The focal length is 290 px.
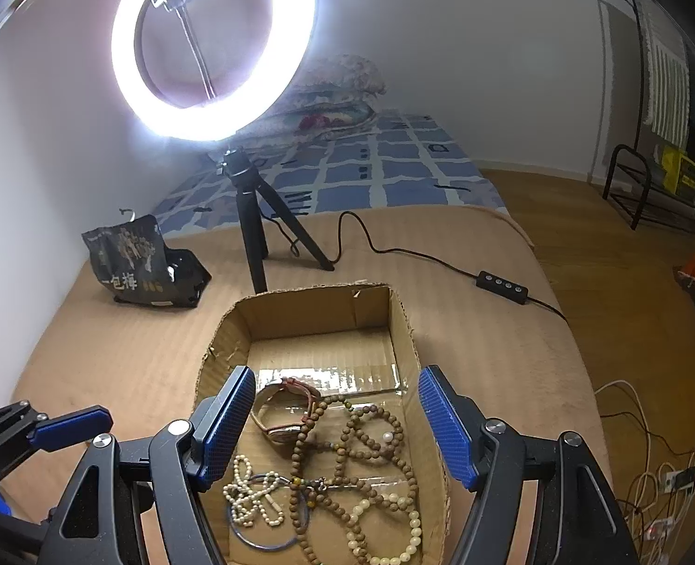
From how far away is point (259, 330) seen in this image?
11.62 inches

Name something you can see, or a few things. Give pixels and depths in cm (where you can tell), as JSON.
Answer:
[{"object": "brown-strapped watch", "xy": [287, 430], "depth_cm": 20.1}, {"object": "black tripod", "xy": [255, 227], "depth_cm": 30.8}, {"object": "black snack bag", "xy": [143, 264], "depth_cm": 34.0}, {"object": "small white bead strand", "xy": [250, 493]}, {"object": "cream bead bracelet", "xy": [404, 544]}, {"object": "thin blue bangle", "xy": [259, 544]}]

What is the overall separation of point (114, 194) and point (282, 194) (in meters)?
0.542

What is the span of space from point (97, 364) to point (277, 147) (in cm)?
91.9

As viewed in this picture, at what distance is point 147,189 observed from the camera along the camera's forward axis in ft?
2.486

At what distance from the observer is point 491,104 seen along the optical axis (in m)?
1.146

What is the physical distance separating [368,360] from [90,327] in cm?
50.2

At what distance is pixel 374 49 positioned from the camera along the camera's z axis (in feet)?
3.388

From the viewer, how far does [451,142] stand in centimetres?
83.6

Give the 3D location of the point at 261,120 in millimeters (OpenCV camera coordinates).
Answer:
(-310, -601, 906)

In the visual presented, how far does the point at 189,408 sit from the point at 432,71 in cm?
155.0

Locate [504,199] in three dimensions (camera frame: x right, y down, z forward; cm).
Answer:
(72.3, -38.9, 114.4)

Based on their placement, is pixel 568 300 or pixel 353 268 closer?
pixel 353 268

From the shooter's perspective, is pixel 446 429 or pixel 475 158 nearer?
pixel 446 429

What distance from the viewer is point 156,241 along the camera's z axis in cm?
31.2

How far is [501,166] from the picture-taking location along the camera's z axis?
4.516 ft

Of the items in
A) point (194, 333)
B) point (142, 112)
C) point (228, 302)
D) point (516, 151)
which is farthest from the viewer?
point (516, 151)

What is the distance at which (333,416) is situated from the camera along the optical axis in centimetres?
23.3
